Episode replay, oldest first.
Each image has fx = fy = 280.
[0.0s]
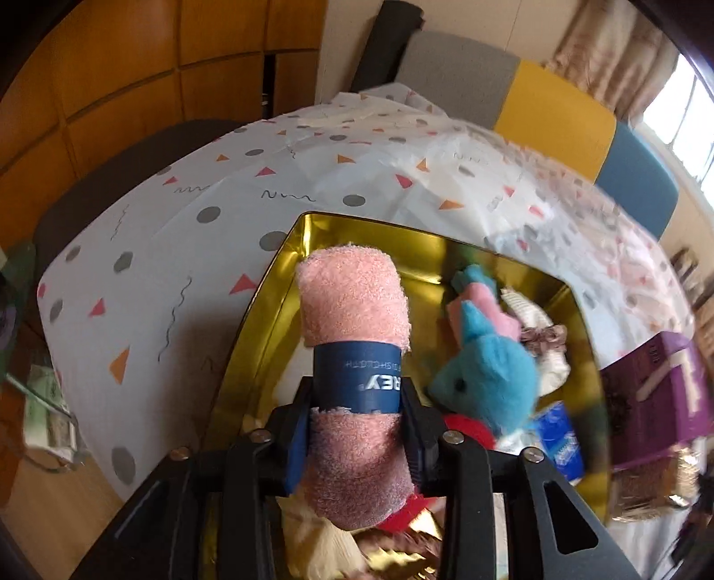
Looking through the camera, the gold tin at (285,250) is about 7.8 inches away.
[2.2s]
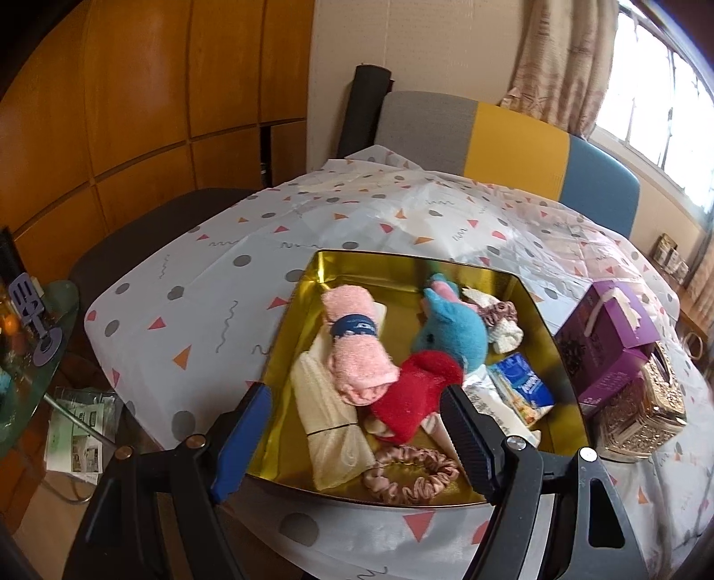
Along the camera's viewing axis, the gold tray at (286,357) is 10.1 inches out.
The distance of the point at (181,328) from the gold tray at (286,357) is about 6.2 inches.
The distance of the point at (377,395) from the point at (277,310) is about 7.0 inches.
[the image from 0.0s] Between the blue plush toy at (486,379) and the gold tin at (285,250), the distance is 6.4 inches.
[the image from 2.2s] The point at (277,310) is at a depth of 12.9 inches.
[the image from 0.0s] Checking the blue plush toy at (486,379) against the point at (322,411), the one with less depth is the point at (322,411).
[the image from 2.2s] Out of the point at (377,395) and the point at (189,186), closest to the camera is the point at (377,395).
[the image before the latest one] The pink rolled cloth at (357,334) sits 4.1 inches from the camera.
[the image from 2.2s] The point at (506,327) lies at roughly 10.7 inches from the camera.
